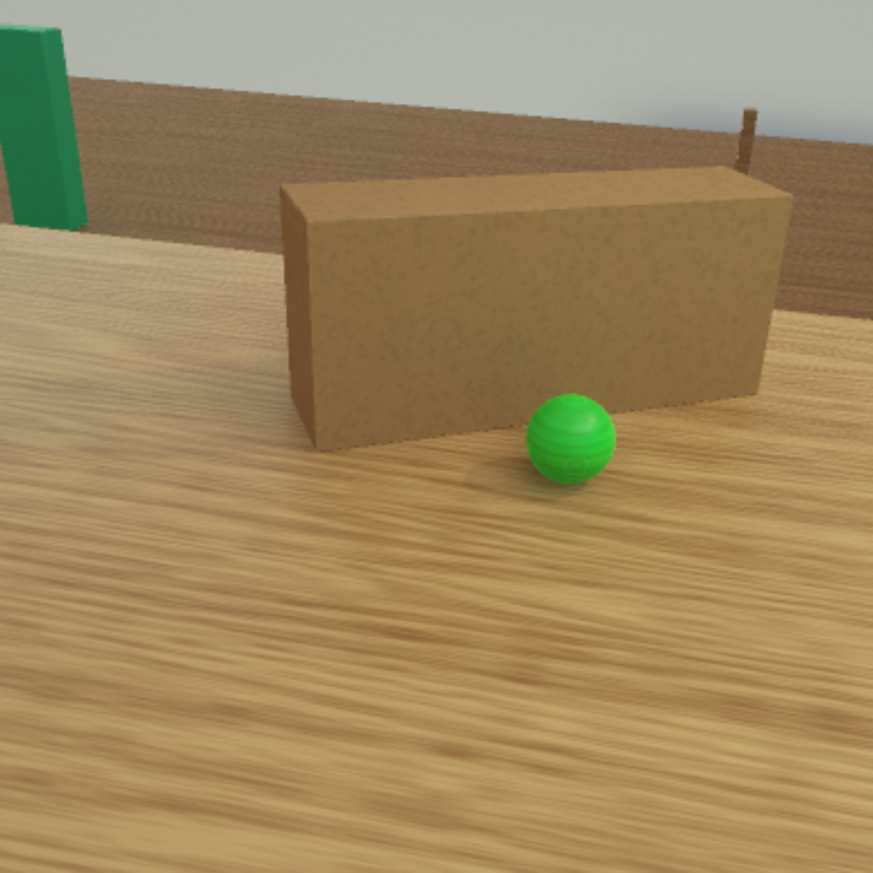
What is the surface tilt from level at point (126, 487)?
roughly 0 deg
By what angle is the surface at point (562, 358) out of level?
roughly 90 deg
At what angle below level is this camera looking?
roughly 28 deg
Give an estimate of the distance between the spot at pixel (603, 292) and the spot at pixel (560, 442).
roughly 100 mm
